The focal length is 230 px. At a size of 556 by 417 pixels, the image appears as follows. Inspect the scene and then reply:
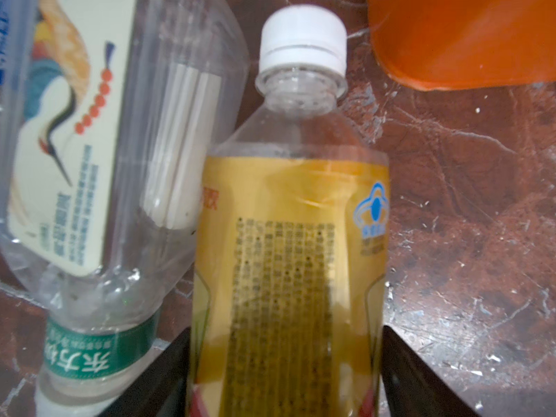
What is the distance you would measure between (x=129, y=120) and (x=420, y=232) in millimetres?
126

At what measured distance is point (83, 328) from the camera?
87 millimetres

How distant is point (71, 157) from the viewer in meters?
0.07

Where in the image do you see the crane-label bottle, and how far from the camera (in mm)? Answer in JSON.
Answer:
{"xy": [99, 162], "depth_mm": 65}

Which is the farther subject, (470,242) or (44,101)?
(470,242)

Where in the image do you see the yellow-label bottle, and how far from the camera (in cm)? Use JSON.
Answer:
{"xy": [291, 235], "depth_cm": 5.7}

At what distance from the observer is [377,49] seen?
10.6 cm

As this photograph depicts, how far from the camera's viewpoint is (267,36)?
76mm

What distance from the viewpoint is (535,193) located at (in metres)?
0.11

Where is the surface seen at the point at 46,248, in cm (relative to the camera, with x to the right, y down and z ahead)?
(-6.9, 1.1, 7.3)

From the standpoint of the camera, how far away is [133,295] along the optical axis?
0.08 meters

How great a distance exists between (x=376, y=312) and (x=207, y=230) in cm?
5.3

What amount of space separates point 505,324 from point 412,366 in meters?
0.09

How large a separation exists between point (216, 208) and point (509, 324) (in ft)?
0.50

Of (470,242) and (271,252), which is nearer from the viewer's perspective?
(271,252)

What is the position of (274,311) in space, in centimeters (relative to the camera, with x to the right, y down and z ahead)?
(-0.1, 2.4, 5.8)

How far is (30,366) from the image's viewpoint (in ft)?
0.49

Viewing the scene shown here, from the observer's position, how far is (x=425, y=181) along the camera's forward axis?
112 millimetres
